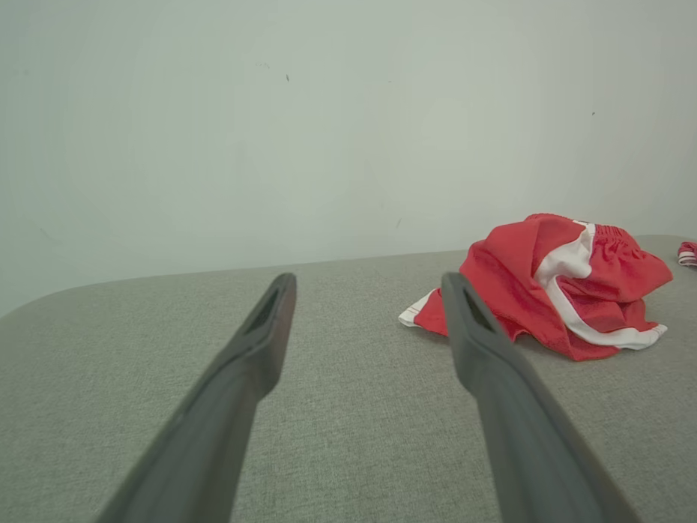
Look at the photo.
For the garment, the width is six inches.
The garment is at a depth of twelve inches.
